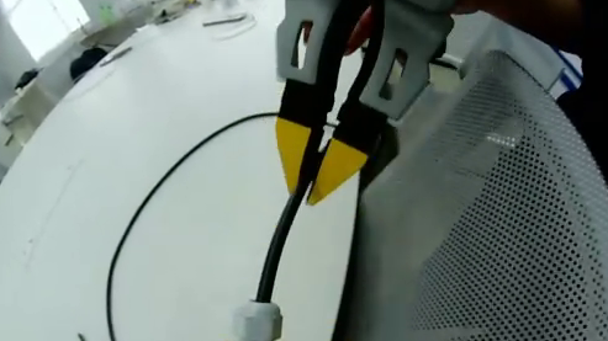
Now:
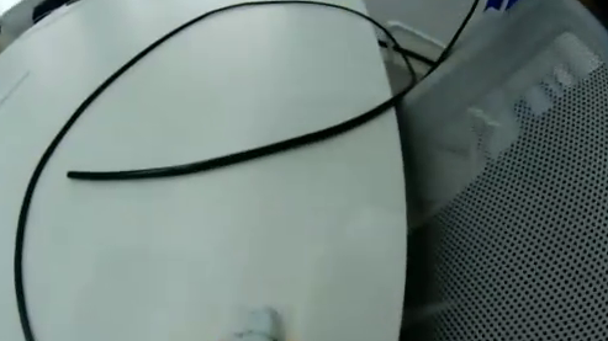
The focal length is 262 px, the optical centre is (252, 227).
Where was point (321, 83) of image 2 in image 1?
hidden
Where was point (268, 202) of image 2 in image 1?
[250, 293]
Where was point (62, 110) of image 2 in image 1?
[122, 211]
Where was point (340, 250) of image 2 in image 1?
[288, 322]
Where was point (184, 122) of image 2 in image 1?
[204, 235]
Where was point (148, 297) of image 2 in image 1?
out of view
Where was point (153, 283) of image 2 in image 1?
[190, 335]
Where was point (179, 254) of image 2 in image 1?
[203, 321]
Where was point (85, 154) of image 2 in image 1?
[146, 253]
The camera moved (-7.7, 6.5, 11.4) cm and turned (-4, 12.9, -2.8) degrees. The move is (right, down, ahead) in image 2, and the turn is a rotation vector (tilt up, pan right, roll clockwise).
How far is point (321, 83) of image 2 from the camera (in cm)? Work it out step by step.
In image 1: hidden, so can't triangulate
Depth ≈ 21.3 cm
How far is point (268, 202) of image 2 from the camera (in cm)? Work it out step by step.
In image 1: (250, 293)
Lens distortion: small
Corrected for the turn = (250, 293) rotated by (4, -12.9, 2.8) degrees = (188, 274)
Shift in x = 188 - 268 = -80 px
Pixels from centre = 188 - 252 = -64 px
Depth = (focal length × move right - pixels from centre × move ahead) / shift = (262 × (-7.7) - (-64) × 11.4) / (-80) = (-2017.4 - (-729.6)) / (-80) = -1287.8 / (-80) = 16.1 cm
